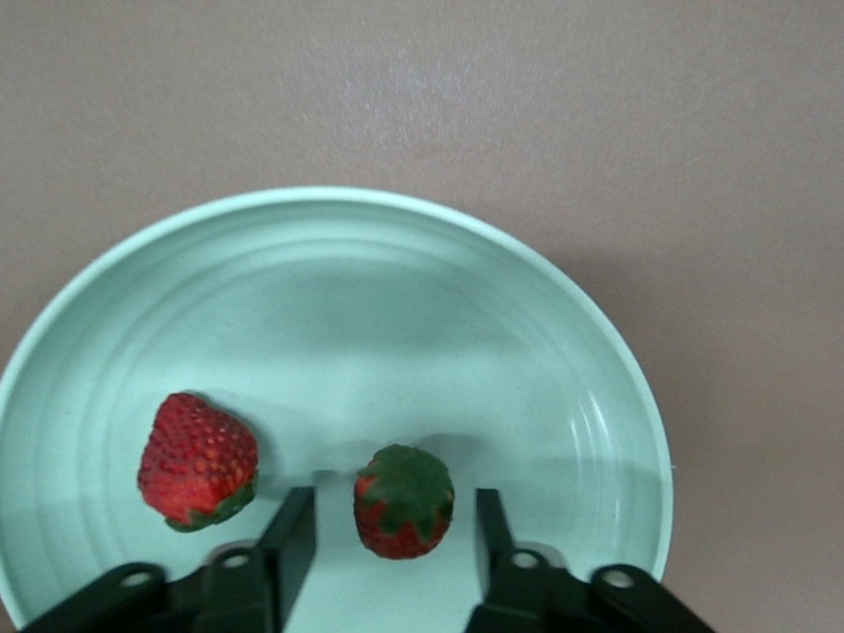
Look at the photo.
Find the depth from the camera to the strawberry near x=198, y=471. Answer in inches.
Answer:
5.4
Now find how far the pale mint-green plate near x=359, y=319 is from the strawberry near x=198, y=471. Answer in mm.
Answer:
61
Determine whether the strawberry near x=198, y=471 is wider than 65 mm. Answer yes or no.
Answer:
No
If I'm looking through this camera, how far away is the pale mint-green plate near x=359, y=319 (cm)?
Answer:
15.6
